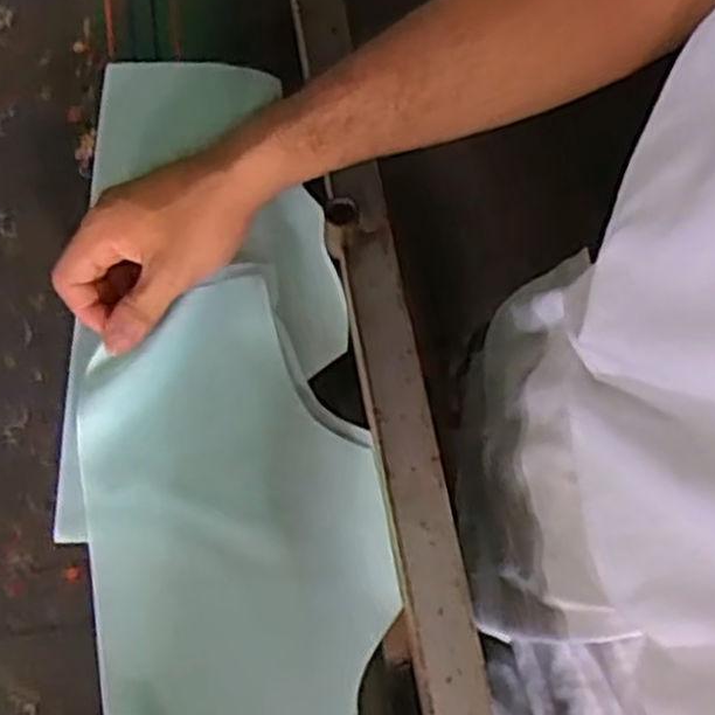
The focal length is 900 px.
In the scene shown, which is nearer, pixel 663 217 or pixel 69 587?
pixel 663 217

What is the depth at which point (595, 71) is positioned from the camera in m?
0.447

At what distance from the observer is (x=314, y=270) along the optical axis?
57.0 cm

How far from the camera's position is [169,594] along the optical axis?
0.508m

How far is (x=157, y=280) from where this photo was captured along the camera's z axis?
50.5 centimetres

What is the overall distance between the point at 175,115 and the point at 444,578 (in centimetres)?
36.7

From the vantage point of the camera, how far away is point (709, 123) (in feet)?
1.070

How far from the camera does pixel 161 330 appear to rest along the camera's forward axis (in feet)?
1.748

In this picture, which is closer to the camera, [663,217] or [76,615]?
[663,217]

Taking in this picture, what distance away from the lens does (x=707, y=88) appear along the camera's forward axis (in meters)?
0.331

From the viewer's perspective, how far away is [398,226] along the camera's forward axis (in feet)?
4.568

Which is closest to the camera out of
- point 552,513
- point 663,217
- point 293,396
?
point 663,217

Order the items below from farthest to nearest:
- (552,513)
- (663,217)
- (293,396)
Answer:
1. (293,396)
2. (552,513)
3. (663,217)

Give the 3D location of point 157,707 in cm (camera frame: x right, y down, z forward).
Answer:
(-10.4, 18.1, 49.0)

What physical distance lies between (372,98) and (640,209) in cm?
16.8

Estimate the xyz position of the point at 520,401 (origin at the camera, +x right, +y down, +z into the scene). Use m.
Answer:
(0.098, 0.024, 0.539)

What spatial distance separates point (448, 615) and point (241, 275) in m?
0.234

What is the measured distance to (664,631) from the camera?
0.360 metres

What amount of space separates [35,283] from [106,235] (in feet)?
0.300

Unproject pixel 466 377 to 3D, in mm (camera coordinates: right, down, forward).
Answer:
(89, 14, 727)

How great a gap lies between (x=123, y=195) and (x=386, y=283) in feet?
0.565

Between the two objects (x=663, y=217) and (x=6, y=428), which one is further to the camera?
(x=6, y=428)

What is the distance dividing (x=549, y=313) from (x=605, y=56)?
0.163 metres
